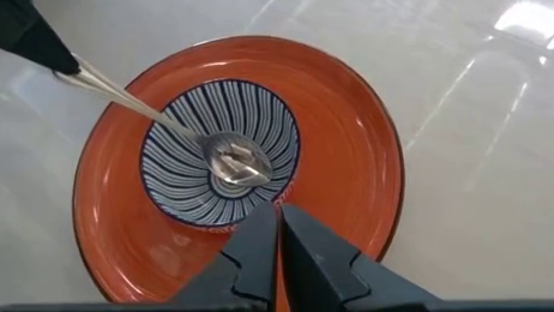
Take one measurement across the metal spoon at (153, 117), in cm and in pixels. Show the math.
Actual span ~ 16.4 cm
Opposite edges: (66, 74), (270, 176)
Apparent span = sqrt((270 - 66)**2 + (176 - 74)**2) = 228 px
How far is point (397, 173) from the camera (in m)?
0.29
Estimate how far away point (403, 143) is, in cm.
33.3
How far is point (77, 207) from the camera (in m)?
0.33
